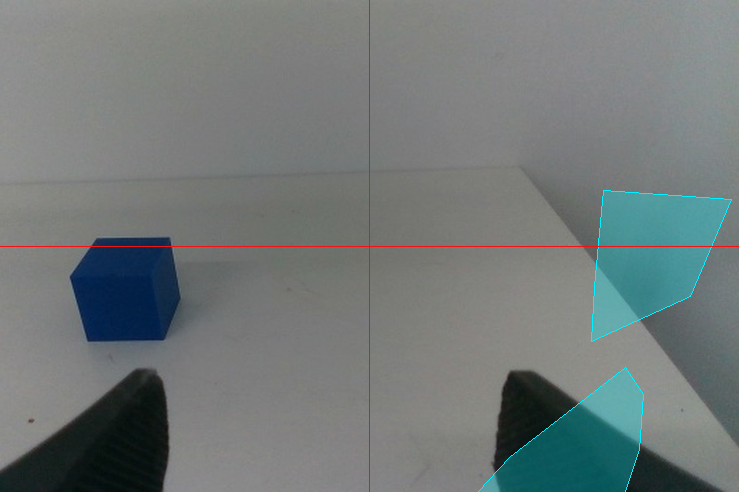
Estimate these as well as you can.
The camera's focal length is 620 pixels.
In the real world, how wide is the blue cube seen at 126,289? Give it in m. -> Approx. 0.071 m.
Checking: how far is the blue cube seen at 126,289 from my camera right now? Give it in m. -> Approx. 0.391 m.
